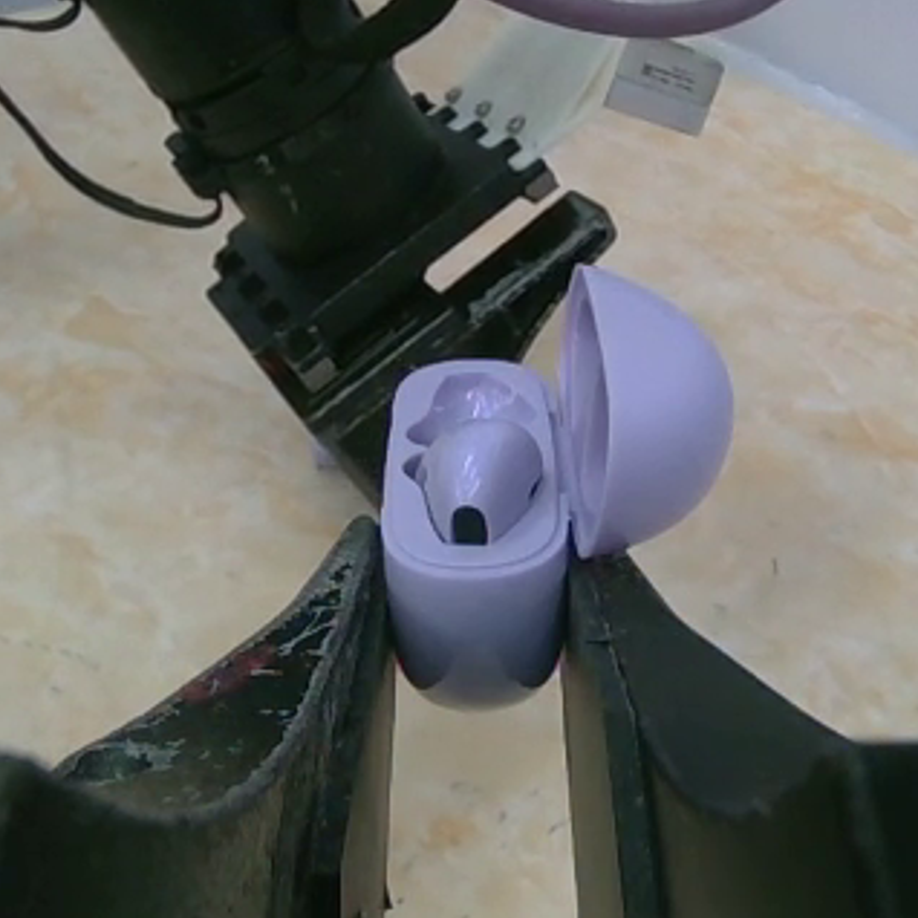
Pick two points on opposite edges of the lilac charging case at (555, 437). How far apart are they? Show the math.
Physical size: about 4.8 cm
Opposite edges: (392, 628), (671, 304)
Apparent size = sqrt((671 - 392)^2 + (628 - 304)^2) = 428 px
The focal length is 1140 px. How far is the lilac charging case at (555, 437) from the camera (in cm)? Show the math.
Distance from the camera = focal length * physical size / apparent size = 1140 * 4.8 / 428 = 12.8 cm
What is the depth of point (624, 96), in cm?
32.3
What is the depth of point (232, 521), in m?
0.379
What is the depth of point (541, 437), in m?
0.133
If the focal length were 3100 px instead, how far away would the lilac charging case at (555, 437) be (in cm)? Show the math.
Distance from the camera = focal length * physical size / apparent size = 3100 * 4.8 / 428 = 34.8 cm
